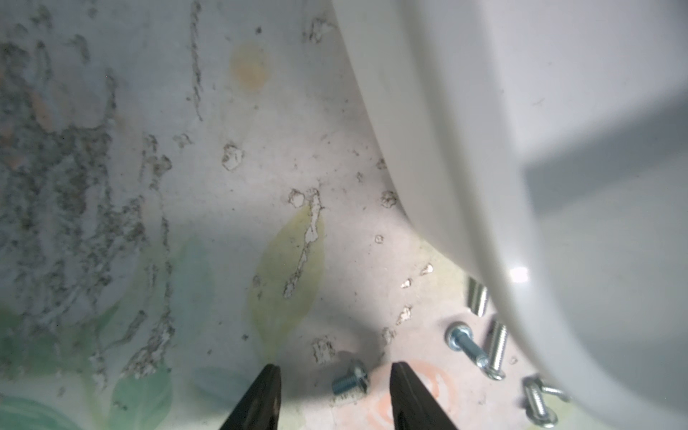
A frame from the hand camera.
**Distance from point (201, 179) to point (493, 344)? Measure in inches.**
5.4in

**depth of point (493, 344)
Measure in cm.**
10.8cm

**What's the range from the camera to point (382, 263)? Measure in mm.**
95mm

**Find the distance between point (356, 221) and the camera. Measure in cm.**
9.1cm

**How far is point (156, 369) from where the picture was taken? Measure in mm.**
94mm

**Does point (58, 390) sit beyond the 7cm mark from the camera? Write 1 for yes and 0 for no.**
1

